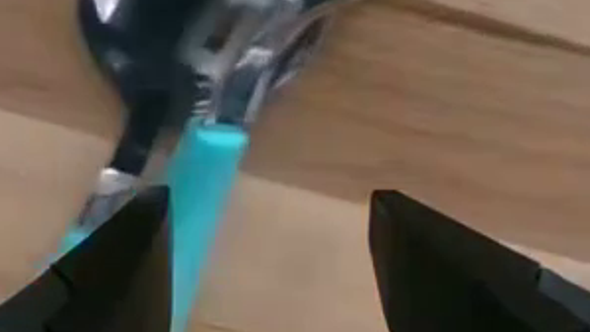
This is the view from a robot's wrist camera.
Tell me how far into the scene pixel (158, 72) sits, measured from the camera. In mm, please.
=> 110mm.
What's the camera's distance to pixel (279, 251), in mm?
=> 140mm.
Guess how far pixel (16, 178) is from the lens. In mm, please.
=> 128mm.
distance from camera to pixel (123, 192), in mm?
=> 126mm.
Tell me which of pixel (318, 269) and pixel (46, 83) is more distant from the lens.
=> Pixel (318, 269).
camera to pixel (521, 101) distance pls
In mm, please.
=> 119mm.
